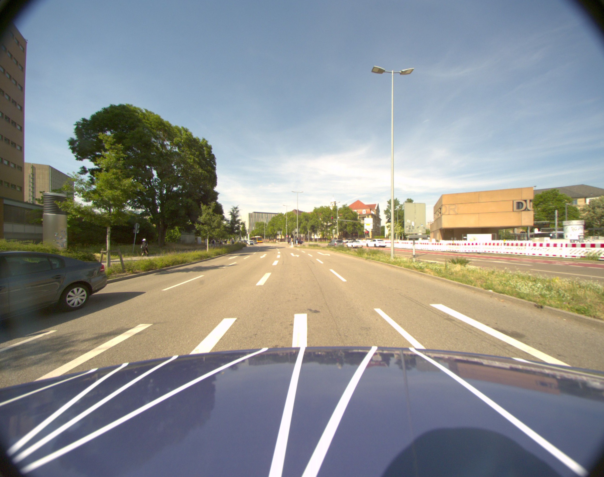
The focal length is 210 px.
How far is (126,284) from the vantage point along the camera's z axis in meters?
8.68

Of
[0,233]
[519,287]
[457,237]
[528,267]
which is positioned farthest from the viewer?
[457,237]

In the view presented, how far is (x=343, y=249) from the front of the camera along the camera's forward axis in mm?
24704

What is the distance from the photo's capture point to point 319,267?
12.4m

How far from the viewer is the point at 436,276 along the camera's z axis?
7.71 meters

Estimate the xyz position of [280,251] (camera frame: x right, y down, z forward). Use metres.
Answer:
(-3.07, 1.46, 28.73)

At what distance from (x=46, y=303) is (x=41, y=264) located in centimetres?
87

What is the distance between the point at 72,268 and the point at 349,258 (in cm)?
1508

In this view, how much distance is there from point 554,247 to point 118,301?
23.6 meters

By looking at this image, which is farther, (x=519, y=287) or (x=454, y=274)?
(x=454, y=274)

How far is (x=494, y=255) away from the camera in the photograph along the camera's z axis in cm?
1840

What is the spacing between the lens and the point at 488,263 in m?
13.0

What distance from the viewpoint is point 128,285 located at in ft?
27.8

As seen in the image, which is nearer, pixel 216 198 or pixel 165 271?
pixel 165 271

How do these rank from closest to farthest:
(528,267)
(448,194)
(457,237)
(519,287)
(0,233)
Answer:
(519,287) < (528,267) < (0,233) < (448,194) < (457,237)

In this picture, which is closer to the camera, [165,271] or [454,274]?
[454,274]

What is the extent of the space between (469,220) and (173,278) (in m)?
34.0

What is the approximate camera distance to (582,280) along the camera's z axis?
26.2 feet

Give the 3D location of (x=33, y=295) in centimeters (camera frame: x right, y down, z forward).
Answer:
(-531, 107, 418)

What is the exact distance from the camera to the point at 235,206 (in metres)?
32.6

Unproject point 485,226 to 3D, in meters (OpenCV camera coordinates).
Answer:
(23.64, -1.88, 27.50)

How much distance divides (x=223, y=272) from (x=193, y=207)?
18.7m

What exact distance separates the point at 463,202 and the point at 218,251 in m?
31.9
